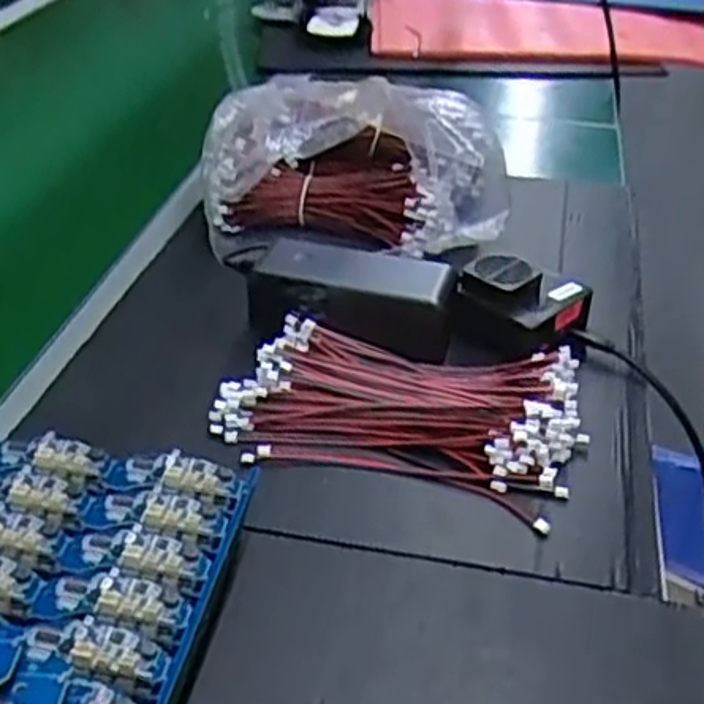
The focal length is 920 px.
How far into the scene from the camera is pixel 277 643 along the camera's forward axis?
41.0 cm

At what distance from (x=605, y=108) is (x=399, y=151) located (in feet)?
1.305

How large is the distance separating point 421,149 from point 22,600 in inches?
18.00

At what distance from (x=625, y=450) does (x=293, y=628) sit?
230mm

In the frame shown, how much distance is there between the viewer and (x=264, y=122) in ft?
2.411

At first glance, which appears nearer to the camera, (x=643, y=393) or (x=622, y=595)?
(x=622, y=595)

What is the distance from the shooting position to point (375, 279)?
578mm

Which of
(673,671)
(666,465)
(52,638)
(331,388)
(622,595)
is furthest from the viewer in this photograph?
(666,465)

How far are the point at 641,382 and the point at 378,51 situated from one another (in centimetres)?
68.9

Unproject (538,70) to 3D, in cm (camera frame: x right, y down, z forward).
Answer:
(21.5, -32.4, 108.1)

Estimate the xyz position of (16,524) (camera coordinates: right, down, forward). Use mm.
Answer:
(-150, 77, 409)

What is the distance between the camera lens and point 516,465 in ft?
1.655

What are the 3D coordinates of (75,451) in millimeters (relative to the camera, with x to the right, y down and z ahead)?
(-136, 49, 451)

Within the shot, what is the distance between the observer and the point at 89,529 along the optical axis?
0.411 metres

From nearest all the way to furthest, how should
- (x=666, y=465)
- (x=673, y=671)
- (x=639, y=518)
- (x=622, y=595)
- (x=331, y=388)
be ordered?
(x=673, y=671)
(x=622, y=595)
(x=639, y=518)
(x=331, y=388)
(x=666, y=465)

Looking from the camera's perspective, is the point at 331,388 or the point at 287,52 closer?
the point at 331,388

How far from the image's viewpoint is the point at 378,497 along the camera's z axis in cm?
49.7

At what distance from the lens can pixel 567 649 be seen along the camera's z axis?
413 millimetres

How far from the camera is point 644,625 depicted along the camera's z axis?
1.394 feet

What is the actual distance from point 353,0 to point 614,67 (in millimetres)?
342

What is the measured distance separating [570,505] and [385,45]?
0.797 metres

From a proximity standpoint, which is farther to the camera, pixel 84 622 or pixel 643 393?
pixel 643 393

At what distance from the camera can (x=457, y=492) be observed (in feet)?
1.632
